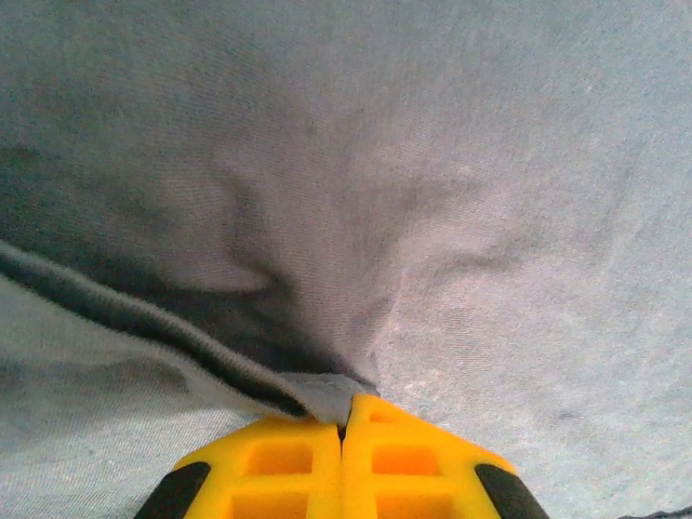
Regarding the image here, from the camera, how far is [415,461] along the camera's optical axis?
0.073 m

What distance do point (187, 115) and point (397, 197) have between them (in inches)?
2.00

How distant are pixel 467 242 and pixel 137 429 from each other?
9.7cm

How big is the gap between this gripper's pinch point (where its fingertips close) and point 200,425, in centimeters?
3.8

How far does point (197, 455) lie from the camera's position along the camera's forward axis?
0.219ft

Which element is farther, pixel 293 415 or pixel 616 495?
pixel 616 495

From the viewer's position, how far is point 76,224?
0.279ft

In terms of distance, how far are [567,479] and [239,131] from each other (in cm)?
18.9

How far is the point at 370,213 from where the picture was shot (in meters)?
0.104

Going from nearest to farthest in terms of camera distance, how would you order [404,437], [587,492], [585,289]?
[404,437]
[585,289]
[587,492]

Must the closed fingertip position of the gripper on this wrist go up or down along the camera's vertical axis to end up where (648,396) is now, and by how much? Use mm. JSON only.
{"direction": "down", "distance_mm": 21}

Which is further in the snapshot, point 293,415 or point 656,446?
point 656,446

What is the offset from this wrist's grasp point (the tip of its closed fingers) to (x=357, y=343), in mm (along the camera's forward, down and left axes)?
(22, -12, -4)

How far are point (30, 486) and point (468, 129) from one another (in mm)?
138

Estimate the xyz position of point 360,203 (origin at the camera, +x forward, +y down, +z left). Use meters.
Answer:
(0.102, -0.014, -0.005)

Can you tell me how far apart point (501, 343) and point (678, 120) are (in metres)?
0.083

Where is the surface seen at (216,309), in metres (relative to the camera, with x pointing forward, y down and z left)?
(0.101, 0.011, 0.029)

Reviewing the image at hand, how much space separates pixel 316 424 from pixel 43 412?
0.063m

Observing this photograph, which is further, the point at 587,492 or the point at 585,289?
the point at 587,492

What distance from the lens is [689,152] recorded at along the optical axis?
13.0cm

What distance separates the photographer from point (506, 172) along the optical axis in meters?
0.112

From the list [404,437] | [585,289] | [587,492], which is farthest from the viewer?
[587,492]

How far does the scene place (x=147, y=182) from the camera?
8.6 centimetres

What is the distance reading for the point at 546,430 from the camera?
160 millimetres

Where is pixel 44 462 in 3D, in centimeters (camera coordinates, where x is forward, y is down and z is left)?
(10.1, 4.8, 7.0)

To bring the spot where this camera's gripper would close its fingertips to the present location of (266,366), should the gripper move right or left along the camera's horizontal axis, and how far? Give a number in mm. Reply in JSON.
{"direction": "left", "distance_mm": 19}

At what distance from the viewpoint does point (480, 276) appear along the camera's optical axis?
0.401 ft
